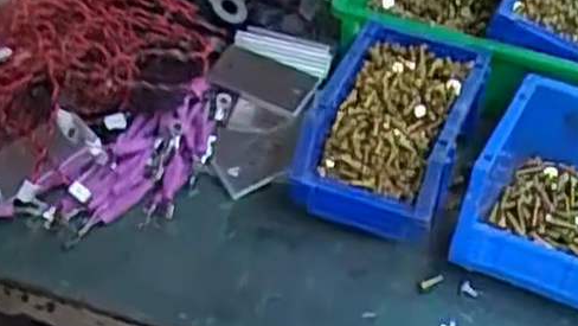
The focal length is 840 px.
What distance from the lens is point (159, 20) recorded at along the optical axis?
665 millimetres

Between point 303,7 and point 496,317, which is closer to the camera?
point 496,317

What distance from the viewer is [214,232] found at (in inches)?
23.10

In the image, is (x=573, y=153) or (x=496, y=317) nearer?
(x=496, y=317)

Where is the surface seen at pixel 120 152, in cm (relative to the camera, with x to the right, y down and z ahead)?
(-12.4, -0.8, 64.2)

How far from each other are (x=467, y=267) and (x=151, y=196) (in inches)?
9.01

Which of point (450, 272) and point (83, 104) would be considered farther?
point (83, 104)

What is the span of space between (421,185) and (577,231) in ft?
0.381

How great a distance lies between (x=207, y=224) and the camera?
59.1 centimetres

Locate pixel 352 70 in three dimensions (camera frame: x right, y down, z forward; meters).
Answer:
(0.046, -0.067, 0.608)

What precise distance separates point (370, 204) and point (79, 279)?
0.643ft

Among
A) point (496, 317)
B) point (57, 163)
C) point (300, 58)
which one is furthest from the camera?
point (300, 58)

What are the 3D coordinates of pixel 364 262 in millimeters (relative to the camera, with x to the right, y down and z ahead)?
(52, 68, 578)

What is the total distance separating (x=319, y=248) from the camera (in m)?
0.586

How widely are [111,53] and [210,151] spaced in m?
0.100

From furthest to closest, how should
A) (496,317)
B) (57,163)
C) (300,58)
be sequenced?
(300,58), (57,163), (496,317)

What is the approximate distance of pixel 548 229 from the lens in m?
0.565

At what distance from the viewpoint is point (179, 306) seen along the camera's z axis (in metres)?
0.550

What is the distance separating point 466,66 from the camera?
2.071 feet

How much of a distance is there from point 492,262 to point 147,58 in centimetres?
30.3

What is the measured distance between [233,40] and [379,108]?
0.170 meters

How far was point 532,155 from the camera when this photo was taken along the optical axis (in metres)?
0.630

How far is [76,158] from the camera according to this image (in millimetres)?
632
